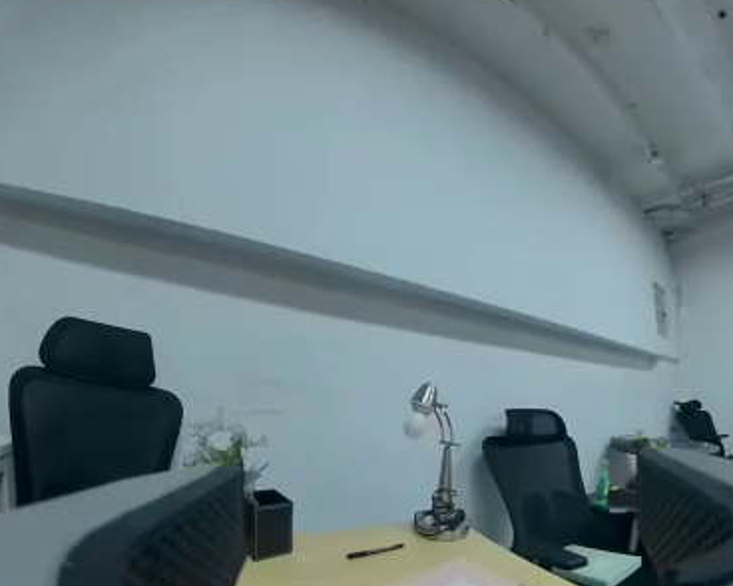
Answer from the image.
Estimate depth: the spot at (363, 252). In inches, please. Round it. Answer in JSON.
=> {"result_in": 41}
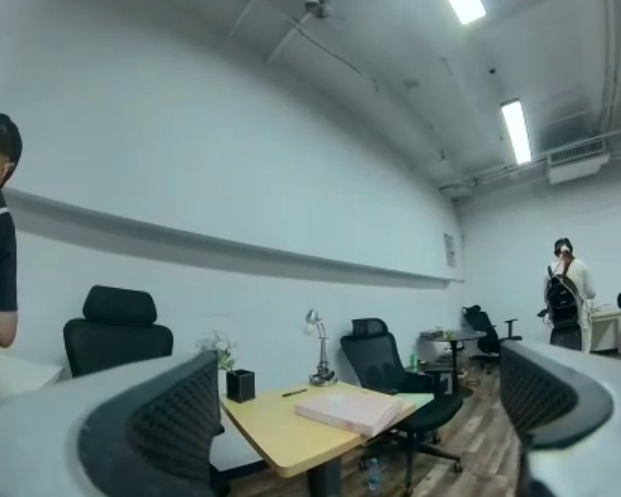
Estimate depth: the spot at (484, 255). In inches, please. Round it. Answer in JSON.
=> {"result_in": 128}
